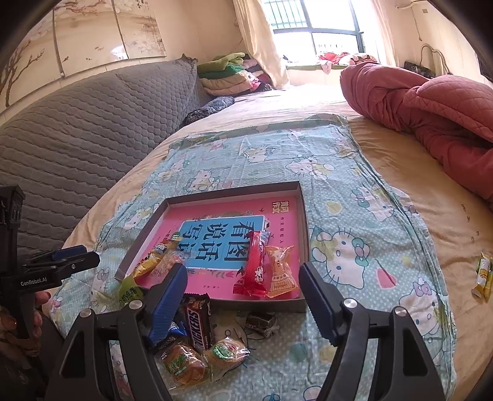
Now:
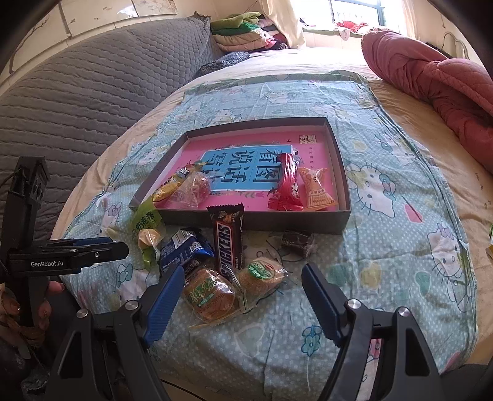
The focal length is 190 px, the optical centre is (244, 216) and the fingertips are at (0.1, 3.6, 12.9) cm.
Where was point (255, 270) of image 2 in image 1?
[219, 351]
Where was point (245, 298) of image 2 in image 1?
[212, 372]
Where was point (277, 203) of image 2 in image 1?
[242, 288]
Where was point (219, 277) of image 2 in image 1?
[192, 352]
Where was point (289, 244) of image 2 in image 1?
[251, 327]
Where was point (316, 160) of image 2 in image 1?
[286, 233]
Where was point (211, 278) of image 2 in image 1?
[184, 354]
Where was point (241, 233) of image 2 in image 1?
[210, 316]
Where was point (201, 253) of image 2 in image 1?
[176, 333]
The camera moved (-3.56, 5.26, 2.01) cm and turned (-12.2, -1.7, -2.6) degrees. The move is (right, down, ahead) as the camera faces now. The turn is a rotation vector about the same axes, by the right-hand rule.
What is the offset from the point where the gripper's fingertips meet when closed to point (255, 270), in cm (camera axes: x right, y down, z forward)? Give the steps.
In image 1: (219, 351)
Lens distortion: too large to triangulate
Depth by eye ≈ 16.3 cm
Right of the camera ≈ 1.0 cm
Down from the camera ≈ 4.8 cm
From the fingertips = (right, down, depth) - fingertips = (1.0, 4.8, 16.3) - (0.1, 3.6, 12.9) = (0.9, 1.2, 3.4) cm
Would closing now pinch that exact spot? no
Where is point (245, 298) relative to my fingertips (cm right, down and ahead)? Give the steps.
In image 1: (212, 372)
Lens distortion: too large to triangulate
Depth by eye ≈ 15.8 cm
Right of the camera ≈ 0.1 cm
Down from the camera ≈ 7.3 cm
From the fingertips = (right, down, depth) - fingertips = (0.1, 7.3, 15.8) - (0.1, 3.6, 12.9) = (0.0, 3.7, 2.9) cm
Would closing now pinch that exact spot? no
